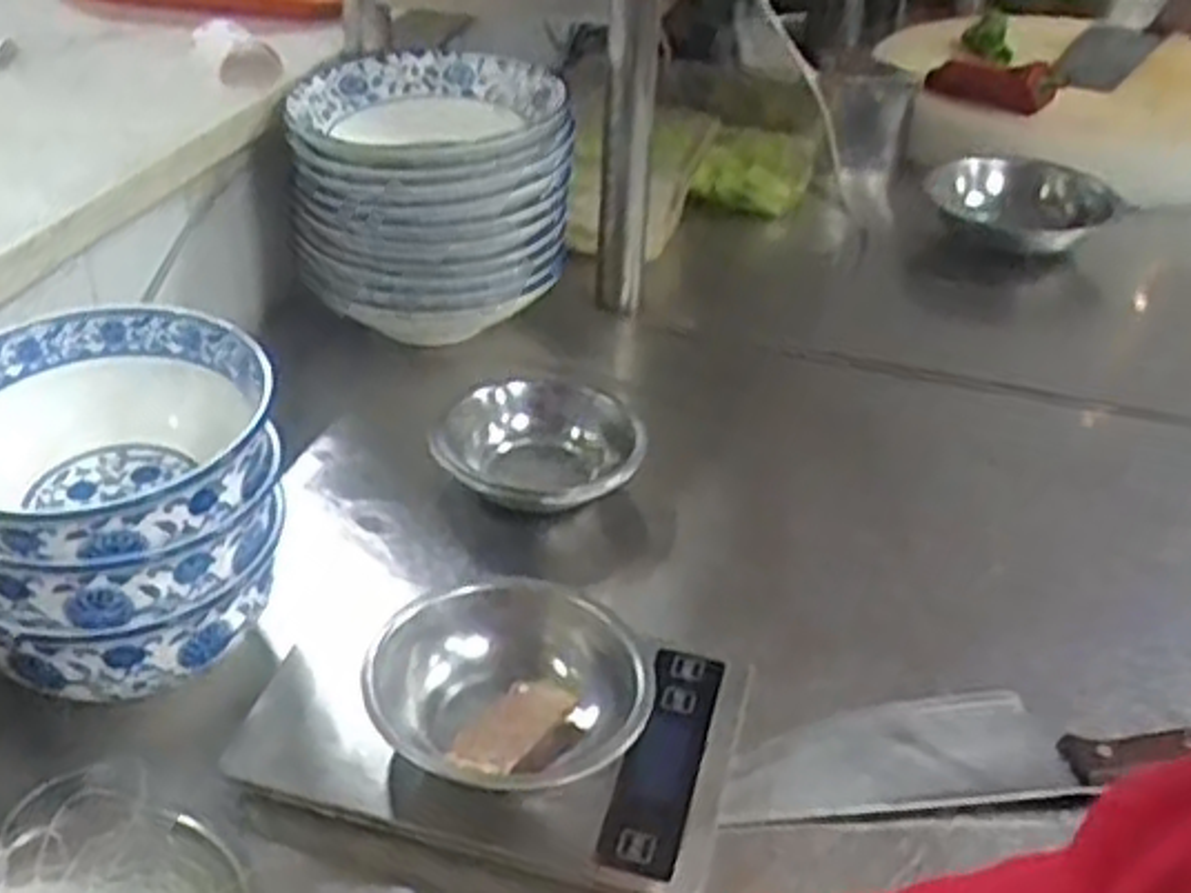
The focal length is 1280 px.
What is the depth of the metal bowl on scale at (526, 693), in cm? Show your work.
Edge pixels: (361, 684), (655, 684)
True size ≈ 14.1 cm
Size in pixels = 655 - 361 = 294 px
Depth = focal length × true size / size in pixels = 1280 × 14.1 / 294 = 61.4 cm
